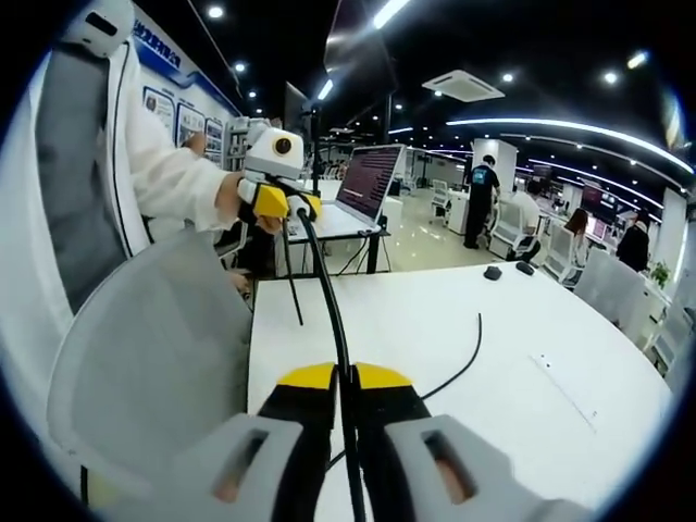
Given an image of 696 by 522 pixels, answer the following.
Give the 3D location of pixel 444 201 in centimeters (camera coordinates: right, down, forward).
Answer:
(193.5, -122.1, 424.9)

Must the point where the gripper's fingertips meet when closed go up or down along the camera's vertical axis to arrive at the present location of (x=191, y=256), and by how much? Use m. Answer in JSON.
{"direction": "up", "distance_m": 0.072}

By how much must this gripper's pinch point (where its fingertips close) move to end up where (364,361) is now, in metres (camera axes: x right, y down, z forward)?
(0.025, 0.119, 0.262)

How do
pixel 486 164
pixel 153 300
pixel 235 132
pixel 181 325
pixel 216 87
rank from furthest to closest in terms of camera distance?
1. pixel 235 132
2. pixel 486 164
3. pixel 216 87
4. pixel 181 325
5. pixel 153 300

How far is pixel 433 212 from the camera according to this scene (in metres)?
4.793

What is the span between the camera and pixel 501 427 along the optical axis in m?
0.231

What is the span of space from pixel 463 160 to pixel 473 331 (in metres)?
6.160

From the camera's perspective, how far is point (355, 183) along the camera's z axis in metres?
0.767

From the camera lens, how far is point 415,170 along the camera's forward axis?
17.762ft

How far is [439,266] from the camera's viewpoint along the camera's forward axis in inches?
104.95

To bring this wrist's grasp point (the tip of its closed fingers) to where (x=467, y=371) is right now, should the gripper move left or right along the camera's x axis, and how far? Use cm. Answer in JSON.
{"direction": "right", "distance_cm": 22.2}

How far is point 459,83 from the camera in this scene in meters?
2.156

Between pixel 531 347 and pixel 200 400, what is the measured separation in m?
0.671

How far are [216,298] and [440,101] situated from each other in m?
4.944

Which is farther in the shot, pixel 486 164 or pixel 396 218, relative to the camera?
pixel 486 164

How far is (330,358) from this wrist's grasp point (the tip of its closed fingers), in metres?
0.289

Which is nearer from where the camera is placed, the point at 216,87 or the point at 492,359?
the point at 492,359

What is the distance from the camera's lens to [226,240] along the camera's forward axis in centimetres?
160.6

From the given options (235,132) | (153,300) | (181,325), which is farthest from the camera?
(235,132)

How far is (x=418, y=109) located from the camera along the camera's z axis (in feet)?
13.420

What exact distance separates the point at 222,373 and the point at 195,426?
0.116m

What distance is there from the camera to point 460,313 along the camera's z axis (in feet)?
1.754

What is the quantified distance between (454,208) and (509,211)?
180.2 centimetres

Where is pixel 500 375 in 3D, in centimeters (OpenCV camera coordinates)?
(29.9, 22.4, 33.6)

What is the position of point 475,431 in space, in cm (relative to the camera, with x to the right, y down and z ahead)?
(19.6, 26.1, 23.9)

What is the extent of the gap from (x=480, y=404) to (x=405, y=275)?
47.1 cm

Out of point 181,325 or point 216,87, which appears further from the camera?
point 216,87
